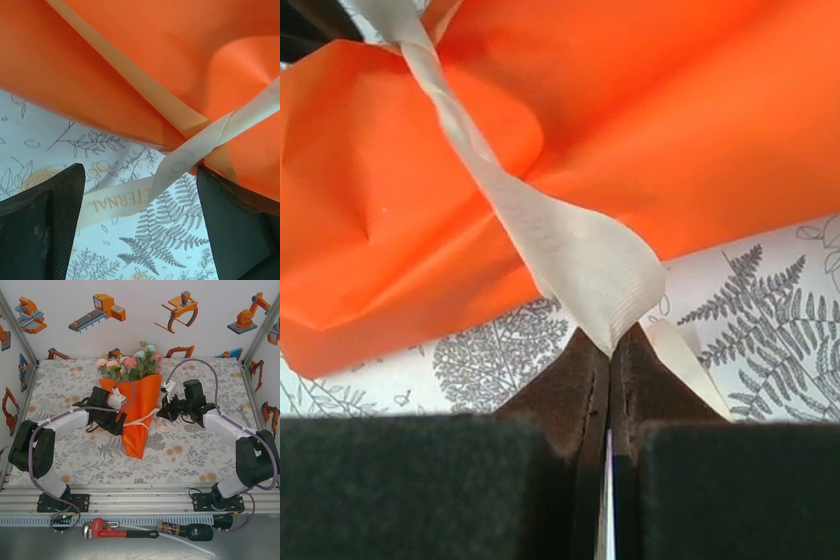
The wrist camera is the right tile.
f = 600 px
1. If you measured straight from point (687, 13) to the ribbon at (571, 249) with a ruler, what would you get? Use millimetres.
140 mm
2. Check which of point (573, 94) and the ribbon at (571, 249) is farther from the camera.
Point (573, 94)
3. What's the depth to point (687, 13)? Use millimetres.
224 mm
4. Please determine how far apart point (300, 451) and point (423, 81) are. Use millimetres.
207 mm
